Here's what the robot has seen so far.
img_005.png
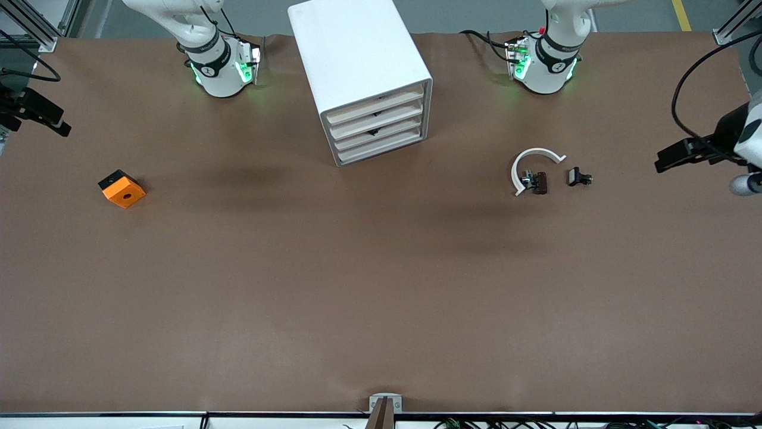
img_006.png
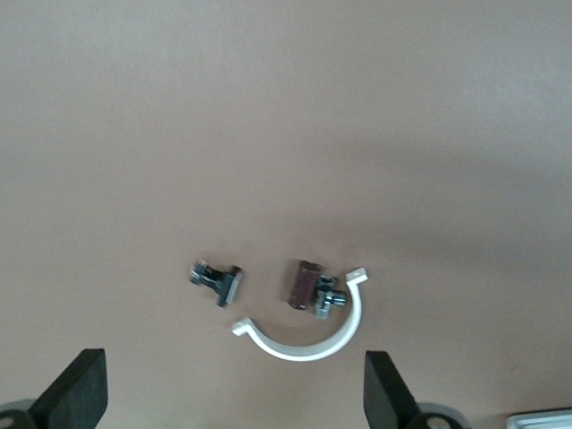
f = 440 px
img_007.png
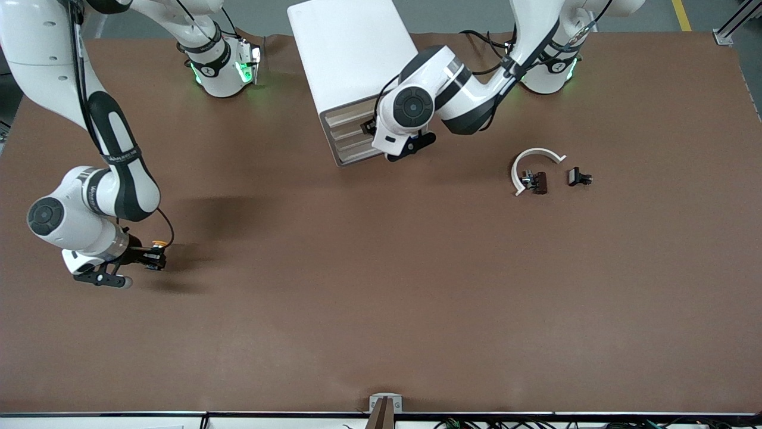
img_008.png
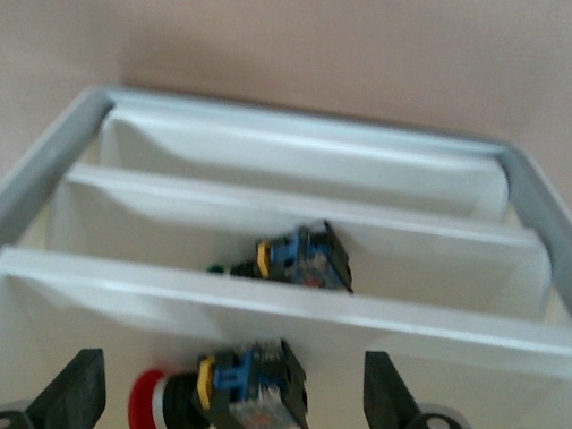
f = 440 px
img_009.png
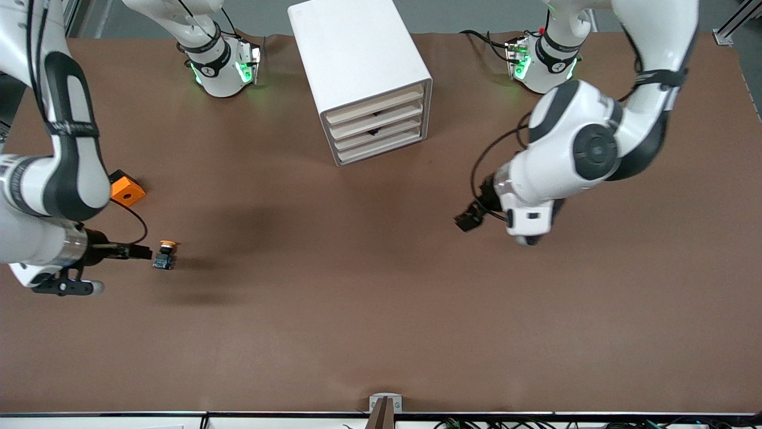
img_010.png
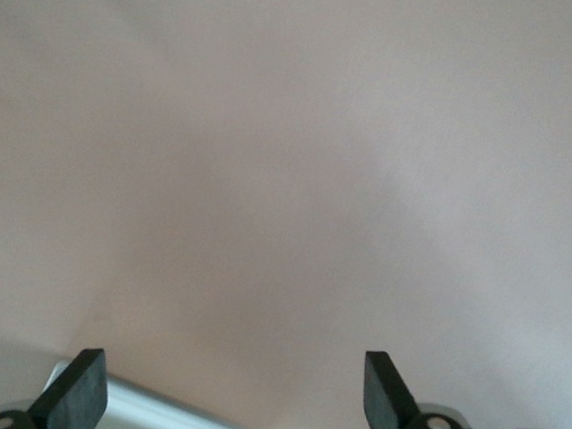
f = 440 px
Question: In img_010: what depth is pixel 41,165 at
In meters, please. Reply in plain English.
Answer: Estimated at 0.400 m.

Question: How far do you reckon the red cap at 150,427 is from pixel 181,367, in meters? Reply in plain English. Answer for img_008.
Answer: Just about 0.030 m.

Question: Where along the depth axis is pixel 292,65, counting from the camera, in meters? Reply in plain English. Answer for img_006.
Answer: 0.525 m.

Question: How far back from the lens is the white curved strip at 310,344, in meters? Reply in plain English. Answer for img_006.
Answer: It's about 0.634 m away.

